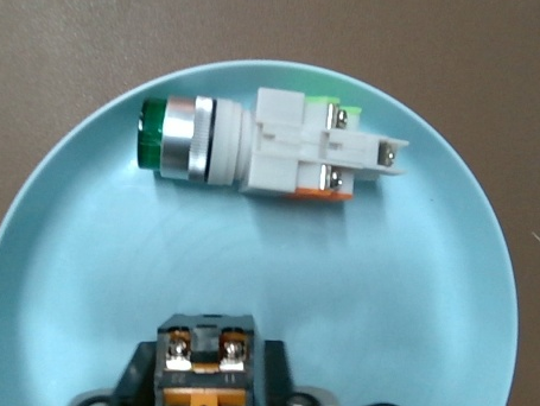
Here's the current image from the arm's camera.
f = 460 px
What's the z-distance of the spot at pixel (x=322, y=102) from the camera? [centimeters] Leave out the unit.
14.1
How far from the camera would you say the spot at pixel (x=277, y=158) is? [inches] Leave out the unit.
5.4
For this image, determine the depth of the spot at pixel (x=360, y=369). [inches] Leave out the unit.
7.0
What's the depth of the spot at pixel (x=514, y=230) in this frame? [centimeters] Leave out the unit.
19.2
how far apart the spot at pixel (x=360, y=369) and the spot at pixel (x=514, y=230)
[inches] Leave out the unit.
3.3
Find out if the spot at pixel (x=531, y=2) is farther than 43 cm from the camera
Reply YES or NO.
NO.
